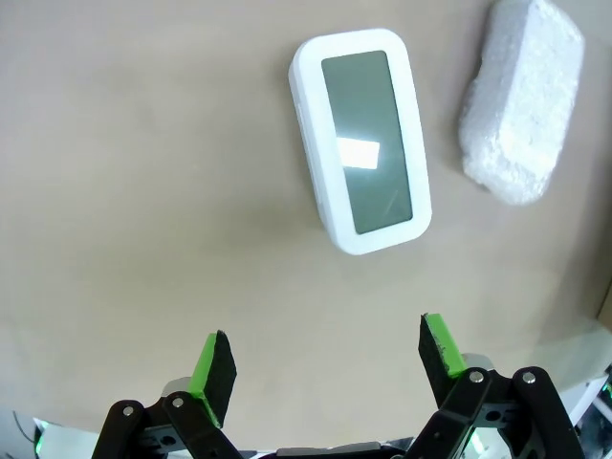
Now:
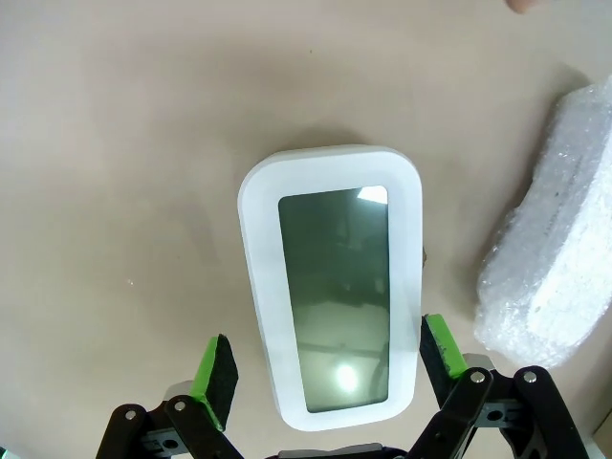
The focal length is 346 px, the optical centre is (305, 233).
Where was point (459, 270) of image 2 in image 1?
[443, 131]
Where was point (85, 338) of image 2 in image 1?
[148, 236]
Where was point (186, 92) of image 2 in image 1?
[234, 18]
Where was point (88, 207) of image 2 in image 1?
[156, 112]
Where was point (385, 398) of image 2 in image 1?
[411, 216]
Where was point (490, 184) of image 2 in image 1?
[452, 66]
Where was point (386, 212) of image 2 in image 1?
[389, 71]
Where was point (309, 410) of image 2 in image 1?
[357, 231]
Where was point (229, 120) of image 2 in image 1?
[268, 34]
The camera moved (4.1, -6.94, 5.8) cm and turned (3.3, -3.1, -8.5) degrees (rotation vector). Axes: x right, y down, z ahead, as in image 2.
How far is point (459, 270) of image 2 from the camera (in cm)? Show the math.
Same point in image 1: (443, 131)
Lens distortion: too large to triangulate
Estimated depth ≈ 18.8 cm
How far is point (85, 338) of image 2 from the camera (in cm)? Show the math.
Same point in image 1: (148, 236)
Lens distortion: too large to triangulate
Estimated depth ≈ 18.9 cm
